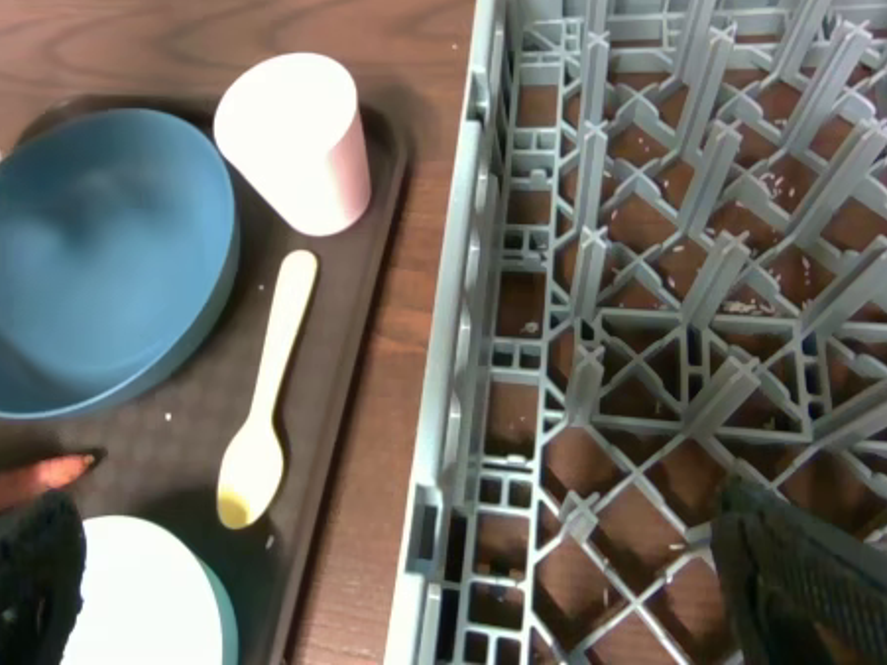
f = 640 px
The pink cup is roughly 97 millimetres across.
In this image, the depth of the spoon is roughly 330 millimetres.
